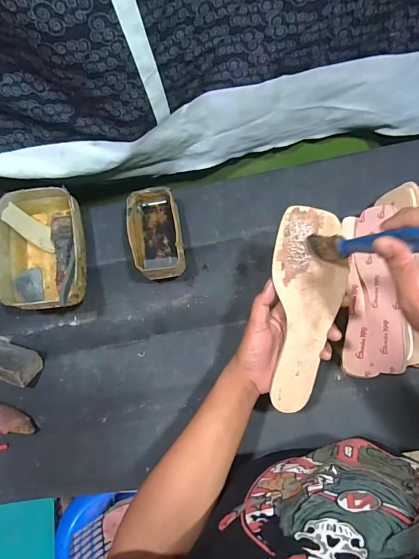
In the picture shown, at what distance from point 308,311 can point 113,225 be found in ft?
1.23

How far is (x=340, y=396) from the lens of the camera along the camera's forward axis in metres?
0.55

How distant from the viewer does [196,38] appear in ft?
1.99

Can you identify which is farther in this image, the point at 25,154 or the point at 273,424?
the point at 25,154

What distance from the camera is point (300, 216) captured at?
17.15 inches

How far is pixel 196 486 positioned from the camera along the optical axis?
38.5 cm

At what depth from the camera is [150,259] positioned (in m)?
0.61

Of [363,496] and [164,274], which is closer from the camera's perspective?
[363,496]

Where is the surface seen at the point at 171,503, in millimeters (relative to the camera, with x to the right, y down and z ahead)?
(-40, 237, 372)

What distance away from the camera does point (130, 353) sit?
1.938 feet

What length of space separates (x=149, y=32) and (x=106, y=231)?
28.7 cm

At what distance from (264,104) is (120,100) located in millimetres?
294

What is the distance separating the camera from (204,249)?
24.86 inches

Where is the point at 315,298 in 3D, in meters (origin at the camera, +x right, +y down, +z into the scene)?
(0.123, 0.024, 0.437)

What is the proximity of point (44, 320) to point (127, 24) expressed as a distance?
458 mm

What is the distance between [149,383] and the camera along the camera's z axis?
1.894 ft

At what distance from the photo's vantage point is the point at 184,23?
1.880 ft

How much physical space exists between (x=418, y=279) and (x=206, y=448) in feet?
0.92

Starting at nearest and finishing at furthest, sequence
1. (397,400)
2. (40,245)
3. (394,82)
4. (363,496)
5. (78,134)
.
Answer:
(363,496) < (397,400) < (40,245) < (78,134) < (394,82)

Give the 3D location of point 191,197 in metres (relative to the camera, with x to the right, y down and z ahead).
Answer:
(-0.031, -0.132, 0.639)

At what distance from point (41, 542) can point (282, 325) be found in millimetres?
879

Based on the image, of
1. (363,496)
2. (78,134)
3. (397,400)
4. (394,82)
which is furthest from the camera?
(394,82)
